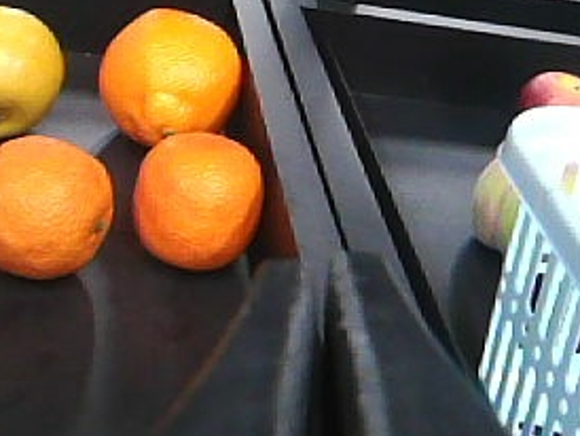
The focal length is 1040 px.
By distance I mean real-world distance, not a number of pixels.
**How far is the point at (132, 180) from the point at (377, 229)? Tell me briefly.**
Looks like 19.2 cm.

**I need the actual distance from the point at (125, 117) to the point at (428, 388), not the on-screen one. Tell me briefly.**
About 61.3 cm, straight-line.

**the point at (428, 388) further from lens than the point at (377, 229)
Answer yes or no.**
No

**What is the Euclidean distance between the point at (221, 5) and the point at (360, 424)? Tell me briefly.**
About 75.4 cm, straight-line.

